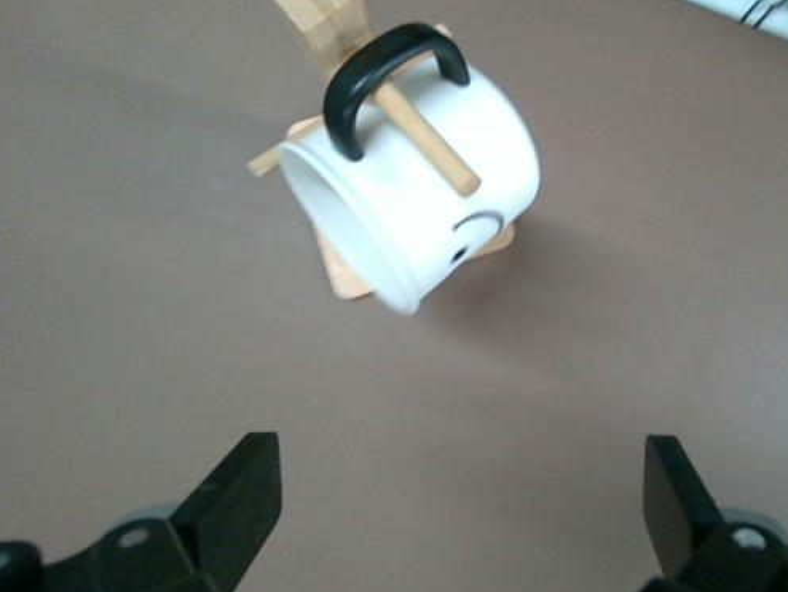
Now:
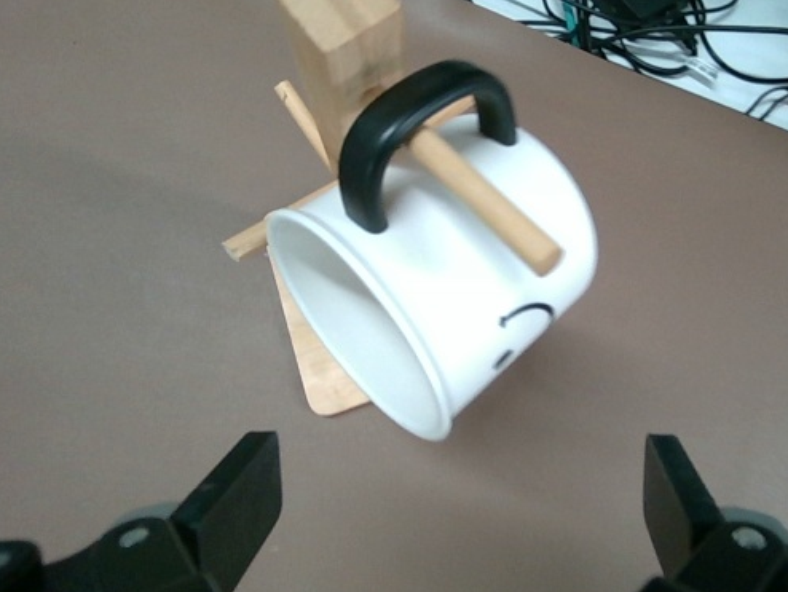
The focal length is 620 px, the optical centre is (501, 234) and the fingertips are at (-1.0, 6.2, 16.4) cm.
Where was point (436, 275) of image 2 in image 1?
[399, 192]
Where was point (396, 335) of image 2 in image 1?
[373, 241]
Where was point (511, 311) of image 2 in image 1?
[462, 219]
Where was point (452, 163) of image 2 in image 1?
[404, 111]
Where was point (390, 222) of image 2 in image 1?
[365, 152]
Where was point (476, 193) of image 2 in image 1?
[420, 135]
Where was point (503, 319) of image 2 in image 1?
[455, 226]
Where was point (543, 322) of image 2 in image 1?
[492, 226]
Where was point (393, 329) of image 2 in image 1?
[370, 236]
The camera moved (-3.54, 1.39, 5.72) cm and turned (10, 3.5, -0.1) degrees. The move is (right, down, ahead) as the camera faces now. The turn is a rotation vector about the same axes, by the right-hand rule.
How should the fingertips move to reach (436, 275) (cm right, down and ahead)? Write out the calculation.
Same point in image 1: (399, 192)
Lens distortion: small
Without the rotation = (399, 192) rotated by (-10, -3.5, 0.1) degrees = (359, 300)
Parallax in x = 359 - 436 = -77 px
Pixels from centre = 359 - 501 = -142 px
Depth = (focal length · move right - pixels from centre · move ahead) / parallax = (620 · (-3.54) - (-142) · 5.72) / (-77) = (-2194.8 - (-812.24)) / (-77) = -1382.56 / (-77) = 18.0 cm
Right of the camera = (x - centre x) · depth / focal length = (436 - 501) · 18.0 / 620 = -1.9 cm
Down from the camera = (y - centre y) · depth / focal length = (275 - 234) · 18.0 / 620 = 1.2 cm
Offset = (right, down, depth) - fingertips = (-1.9, 1.2, 18.0) - (-1.0, 6.2, 16.4) = (-0.9, -5.0, 1.6) cm
Is that point where the fingertips would close? no
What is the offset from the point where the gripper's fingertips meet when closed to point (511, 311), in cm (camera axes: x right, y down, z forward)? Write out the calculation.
Same point in image 1: (462, 219)
Lens distortion: small
Without the rotation = (462, 219) rotated by (-10, -3.5, 0.1) degrees = (423, 328)
Parallax in x = 423 - 511 = -88 px
Pixels from centre = 423 - 501 = -78 px
Depth = (focal length · move right - pixels from centre · move ahead) / parallax = (620 · (-3.54) - (-78) · 5.72) / (-88) = (-2194.8 - (-446.16)) / (-88) = -1748.64 / (-88) = 19.9 cm
Right of the camera = (x - centre x) · depth / focal length = (511 - 501) · 19.9 / 620 = 0.3 cm
Down from the camera = (y - centre y) · depth / focal length = (311 - 234) · 19.9 / 620 = 2.5 cm
Offset = (right, down, depth) - fingertips = (0.3, 2.5, 19.9) - (-1.0, 6.2, 16.4) = (1.3, -3.7, 3.5) cm
Is that point where the fingertips would close? no
